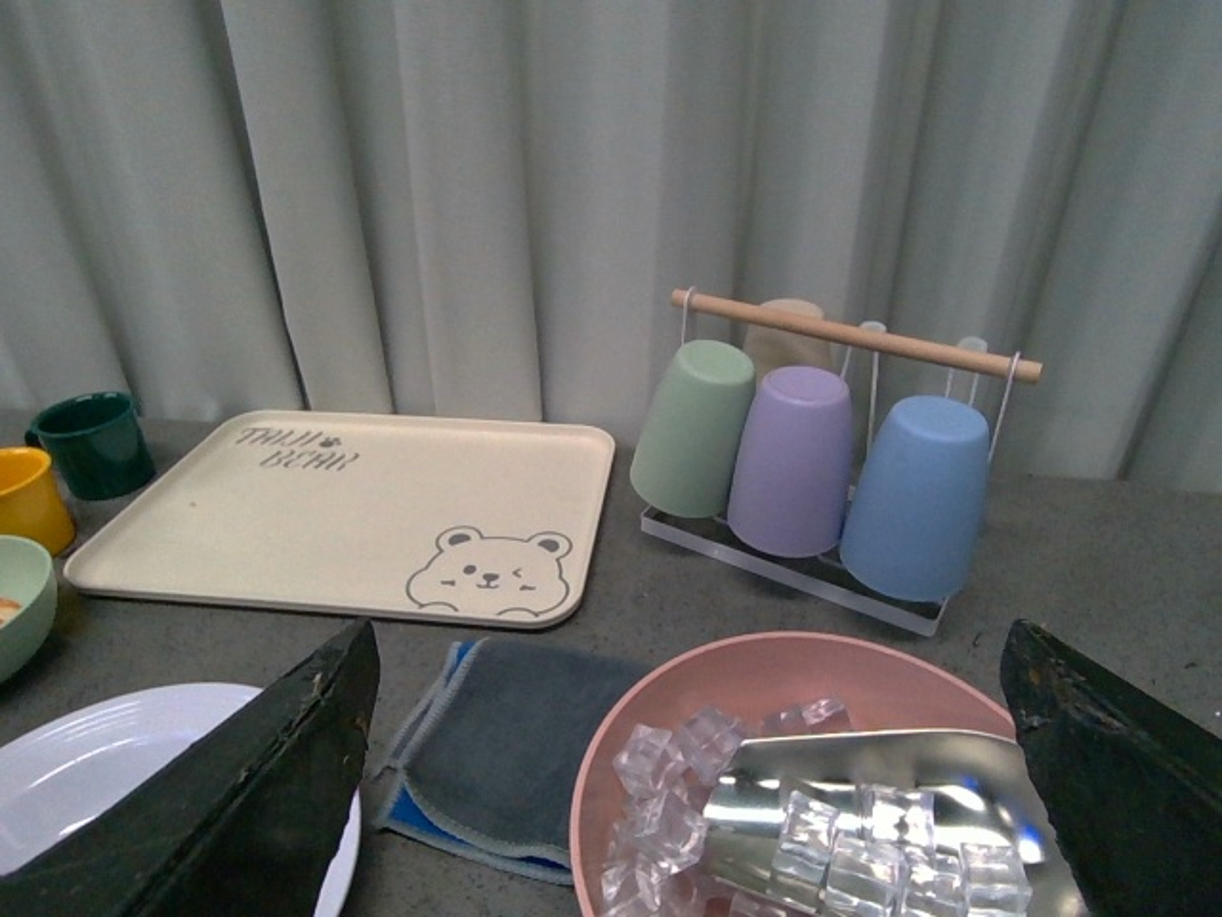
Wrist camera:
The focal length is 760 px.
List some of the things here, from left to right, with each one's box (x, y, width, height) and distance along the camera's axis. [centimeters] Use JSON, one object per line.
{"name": "white plate", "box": [0, 682, 361, 235], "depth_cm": 39.0}
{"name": "yellow mug", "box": [0, 447, 76, 107], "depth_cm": 55.6}
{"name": "dark green mug", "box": [25, 392, 130, 109], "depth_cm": 62.0}
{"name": "cream bear tray", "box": [65, 411, 550, 218], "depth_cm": 61.2}
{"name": "dark blue cloth", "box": [380, 638, 267, 247], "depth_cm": 39.8}
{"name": "pink bowl", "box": [569, 632, 445, 285], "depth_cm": 36.0}
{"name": "clear ice cube", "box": [613, 724, 72, 75], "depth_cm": 32.2}
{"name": "green cup", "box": [630, 340, 126, 178], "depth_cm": 49.9}
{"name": "clear ice cube", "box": [630, 793, 76, 80], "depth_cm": 30.0}
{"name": "cup drying rack", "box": [642, 287, 401, 349], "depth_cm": 52.6}
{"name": "clear ice cube", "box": [676, 707, 74, 78], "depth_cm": 32.6}
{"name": "metal scoop", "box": [701, 730, 387, 187], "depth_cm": 28.7}
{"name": "purple cup", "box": [727, 367, 126, 191], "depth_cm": 45.9}
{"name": "clear ice cube", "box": [771, 791, 69, 103], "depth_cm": 29.0}
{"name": "clear ice cube", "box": [825, 833, 80, 84], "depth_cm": 27.3}
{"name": "blue cup", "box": [840, 395, 149, 207], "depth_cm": 42.7}
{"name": "clear ice cube", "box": [859, 785, 77, 67], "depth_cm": 28.9}

